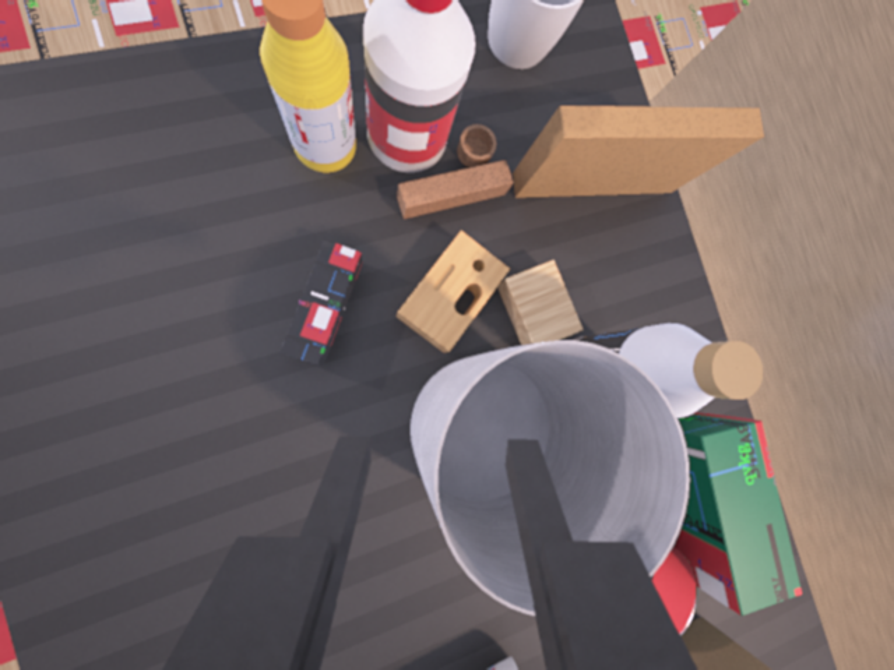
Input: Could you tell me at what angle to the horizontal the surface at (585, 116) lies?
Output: 0 deg.
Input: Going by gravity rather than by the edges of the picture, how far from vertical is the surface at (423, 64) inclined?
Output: 34 deg.
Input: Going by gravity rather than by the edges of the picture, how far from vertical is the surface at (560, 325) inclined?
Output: 90 deg.
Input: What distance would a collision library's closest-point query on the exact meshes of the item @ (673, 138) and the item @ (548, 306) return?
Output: 63 mm.
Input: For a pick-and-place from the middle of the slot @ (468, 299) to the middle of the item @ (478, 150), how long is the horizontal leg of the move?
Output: 135 mm.
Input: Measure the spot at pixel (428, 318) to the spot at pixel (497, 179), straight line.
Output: 129 mm.
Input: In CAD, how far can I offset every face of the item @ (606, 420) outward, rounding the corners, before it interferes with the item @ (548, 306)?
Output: 14 mm.
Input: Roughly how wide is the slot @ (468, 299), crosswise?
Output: 14 mm.
